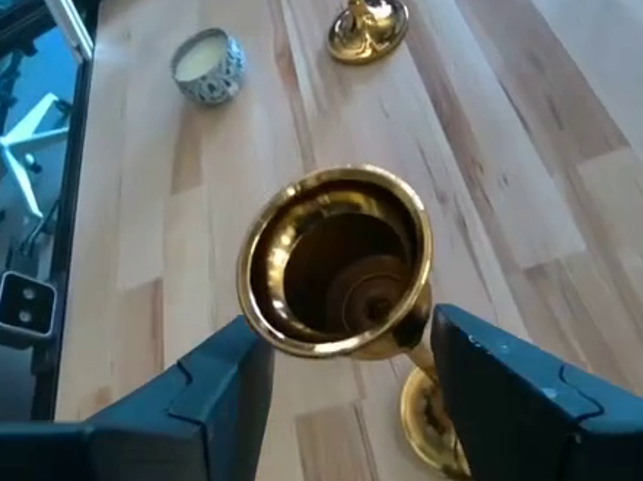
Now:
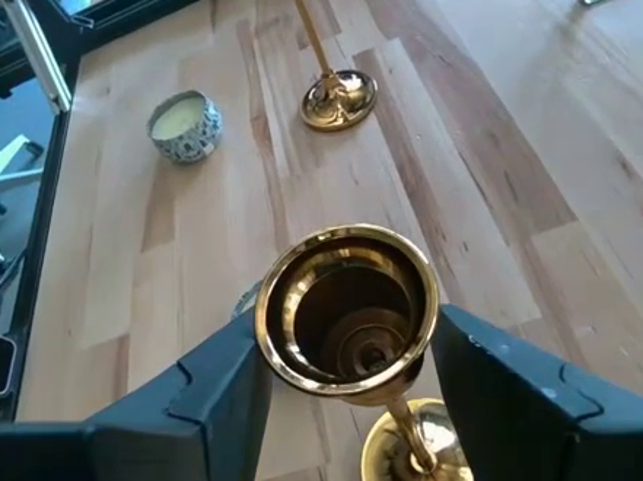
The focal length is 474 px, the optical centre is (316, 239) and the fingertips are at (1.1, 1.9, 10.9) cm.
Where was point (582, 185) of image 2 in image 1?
[635, 107]
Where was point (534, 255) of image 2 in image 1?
[579, 185]
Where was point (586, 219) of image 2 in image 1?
[639, 143]
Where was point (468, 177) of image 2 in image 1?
[508, 104]
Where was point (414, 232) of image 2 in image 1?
[449, 165]
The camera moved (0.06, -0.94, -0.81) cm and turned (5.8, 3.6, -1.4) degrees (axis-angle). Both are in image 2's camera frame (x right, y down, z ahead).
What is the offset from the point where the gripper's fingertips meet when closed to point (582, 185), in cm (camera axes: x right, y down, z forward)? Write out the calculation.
Match in image 1: (635, 107)
Lens distortion: small
With the camera's turn undone = (635, 107) rotated by (-5.8, -3.6, 1.4) degrees = (590, 168)
Disparity in y = 168 - 185 = -17 px
Pixels from centre = 168 - 239 = -71 px
Depth = (focal length * move down - pixels from centre * move ahead) / disparity = (474 * (-0.94) - (-71) * (-0.81)) / (-17) = (-445.56 - 57.51) / (-17) = -503.07 / (-17) = 29.6 cm
Right of the camera = (x - centre x) * depth / focal length = (582 - 316) * 29.6 / 474 = 16.6 cm
Down from the camera = (y - centre y) * depth / focal length = (185 - 239) * 29.6 / 474 = -3.4 cm
From the fingertips = (right, down, depth) - fingertips = (16.6, -3.4, 29.6) - (1.1, 1.9, 10.9) = (15.5, -5.3, 18.7) cm
Is that point where the fingertips would close? no
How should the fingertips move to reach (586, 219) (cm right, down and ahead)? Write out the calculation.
Match in image 1: (639, 143)
Lens distortion: small
With the camera's turn undone = (639, 143) rotated by (-5.8, -3.6, 1.4) degrees = (595, 202)
Disparity in y = 202 - 219 = -17 px
Pixels from centre = 202 - 239 = -37 px
Depth = (focal length * move down - pixels from centre * move ahead) / disparity = (474 * (-0.94) - (-37) * (-0.81)) / (-17) = (-445.56 - 29.97) / (-17) = -475.53 / (-17) = 28.0 cm
Right of the camera ~ 16.1 cm
Down from the camera ~ -1.2 cm
From the fingertips = (right, down, depth) - fingertips = (16.1, -1.2, 28.0) - (1.1, 1.9, 10.9) = (15.0, -3.1, 17.1) cm
Is that point where the fingertips would close? no
